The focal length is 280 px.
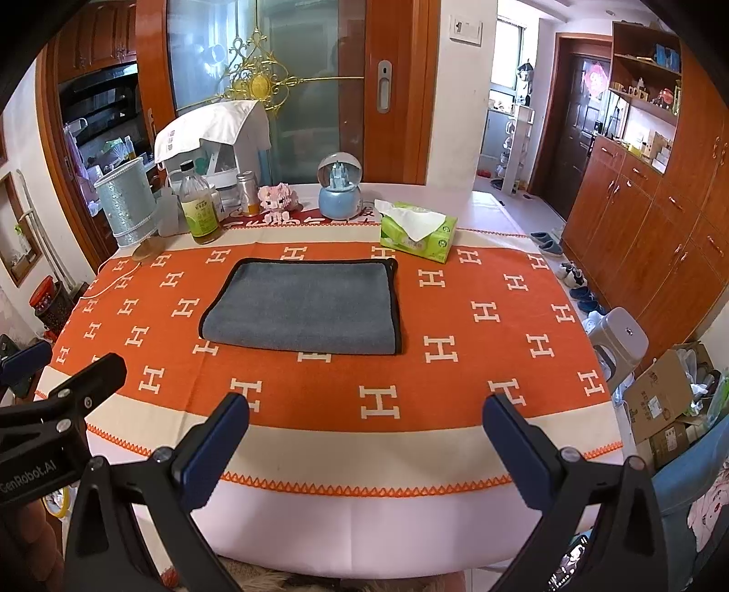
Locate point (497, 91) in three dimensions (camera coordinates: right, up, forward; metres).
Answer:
(1.686, 2.825, 2.400)

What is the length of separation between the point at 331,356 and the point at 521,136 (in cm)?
310.8

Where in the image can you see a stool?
(619, 341)

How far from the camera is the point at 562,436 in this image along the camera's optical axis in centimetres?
28.7

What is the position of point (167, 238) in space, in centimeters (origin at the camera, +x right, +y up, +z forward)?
(-53.7, 20.2, 59.8)

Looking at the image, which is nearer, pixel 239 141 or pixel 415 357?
pixel 415 357

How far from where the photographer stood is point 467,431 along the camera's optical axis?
30.7 cm

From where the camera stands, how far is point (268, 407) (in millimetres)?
326

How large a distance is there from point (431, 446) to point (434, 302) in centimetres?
23.7

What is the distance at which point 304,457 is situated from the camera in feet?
0.94

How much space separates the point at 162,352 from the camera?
1.212 ft

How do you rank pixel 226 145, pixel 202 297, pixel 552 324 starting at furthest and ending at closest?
pixel 226 145, pixel 202 297, pixel 552 324

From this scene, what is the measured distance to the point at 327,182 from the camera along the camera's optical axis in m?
0.59

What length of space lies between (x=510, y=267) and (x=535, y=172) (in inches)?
119.91

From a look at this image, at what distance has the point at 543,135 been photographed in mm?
2160

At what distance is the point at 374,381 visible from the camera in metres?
0.35

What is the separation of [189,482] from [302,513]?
0.25 metres

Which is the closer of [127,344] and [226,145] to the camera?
[127,344]
